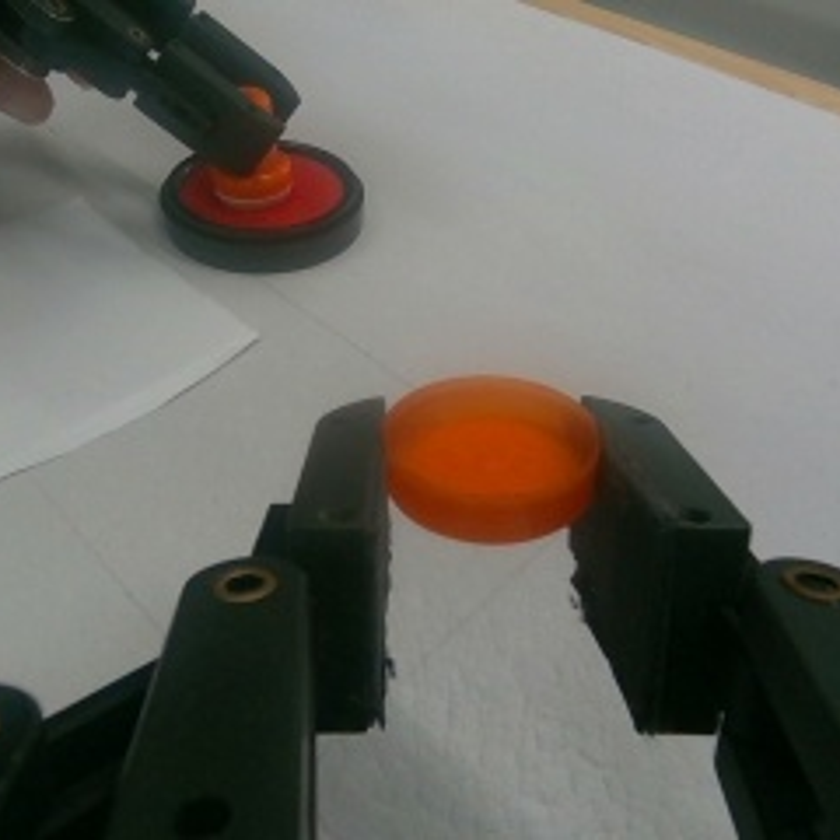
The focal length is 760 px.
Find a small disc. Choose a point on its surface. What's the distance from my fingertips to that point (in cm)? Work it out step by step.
Where the fingertips would meet: pixel (475, 463), depth: about 11.2 cm
Small disc: pixel (264, 239), depth: about 24.0 cm
Ahead = object depth - fingertip depth = 24.0 - 11.2 = 12.8 cm
Right of the fingertips: about -5.6 cm
Down from the fingertips: about -6.3 cm
Distance = sqrt(ahead^2 + right^2 + down^2) = sqrt(12.8^2 + (-5.6)^2 + (-6.3)^2) = 15.3 cm
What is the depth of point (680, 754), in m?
0.145
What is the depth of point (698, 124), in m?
0.351
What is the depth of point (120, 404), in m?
0.201
